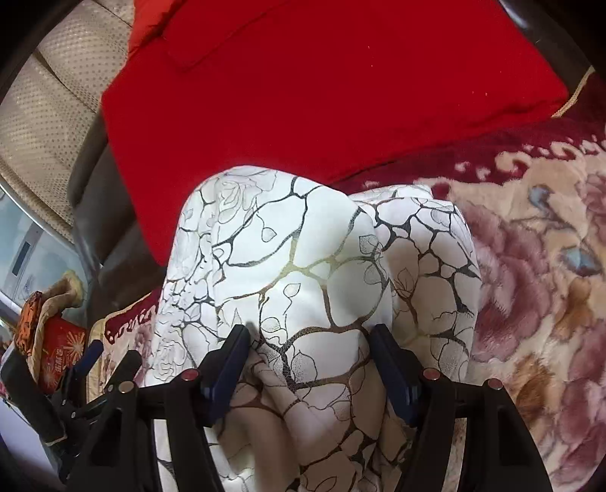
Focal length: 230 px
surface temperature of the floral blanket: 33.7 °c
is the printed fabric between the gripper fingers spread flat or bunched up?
bunched up
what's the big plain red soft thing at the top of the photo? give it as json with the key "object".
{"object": "cushion"}
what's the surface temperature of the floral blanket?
the floral blanket's surface temperature is 33.7 °c.
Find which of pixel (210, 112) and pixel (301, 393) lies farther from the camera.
pixel (210, 112)
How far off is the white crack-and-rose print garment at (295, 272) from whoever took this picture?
approx. 11.0 cm
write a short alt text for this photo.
a black two-fingered gripper reaches for a piece of white fabric with a dark branching print, with a red cushion and a floral blanket behind it.
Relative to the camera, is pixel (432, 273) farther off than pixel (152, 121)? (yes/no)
no
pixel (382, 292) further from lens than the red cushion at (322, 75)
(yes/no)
no
